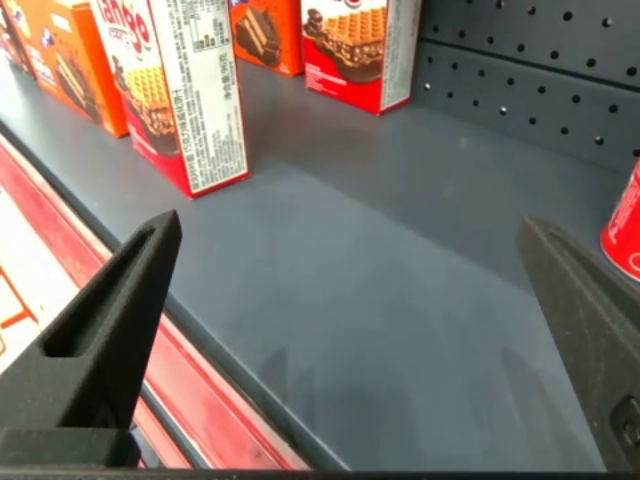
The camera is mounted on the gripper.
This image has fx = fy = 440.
(1) which one is more distant point (x=448, y=143) or point (x=562, y=396)
Solution: point (x=448, y=143)
(2) Depth to point (x=626, y=438), please. Give it in metres.
Solution: approx. 0.082 meters
(3) Please tell me the depth of point (x=199, y=274) as seen from the camera. Give it in metres.
Solution: approx. 0.261 meters
(4) Which is closer to the camera if you compare point (x=570, y=260) and point (x=364, y=230)?
Solution: point (x=570, y=260)
(5) I'd like the distance from the camera to point (x=227, y=338). Give it in metres.
Solution: approx. 0.227 meters
(6) How distant is point (x=562, y=396) from point (x=448, y=143) in metres?
Solution: approx. 0.233 meters
(7) what's the real distance point (x=626, y=438) to point (x=364, y=230)
Give it in metres.
Solution: approx. 0.216 meters
